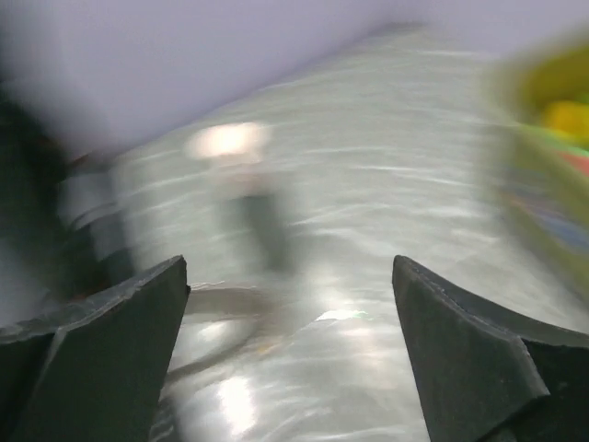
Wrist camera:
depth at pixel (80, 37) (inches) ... 23
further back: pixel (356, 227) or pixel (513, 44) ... pixel (513, 44)
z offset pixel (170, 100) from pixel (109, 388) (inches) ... 25
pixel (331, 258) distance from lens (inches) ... 20
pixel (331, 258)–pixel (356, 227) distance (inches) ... 2
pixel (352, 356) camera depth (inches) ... 16
